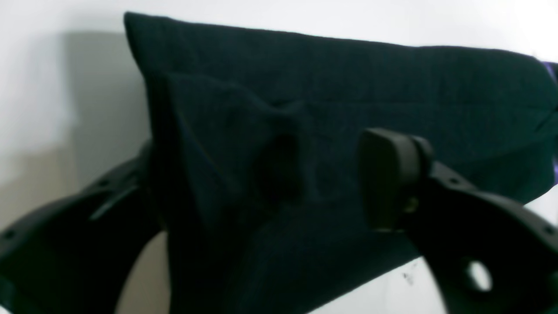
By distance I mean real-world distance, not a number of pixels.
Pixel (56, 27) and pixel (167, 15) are 0.05 m apart.
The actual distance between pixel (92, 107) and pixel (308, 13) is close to 0.15 m.
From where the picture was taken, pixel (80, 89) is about 0.11 m away.
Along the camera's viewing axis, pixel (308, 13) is 0.17 m out.
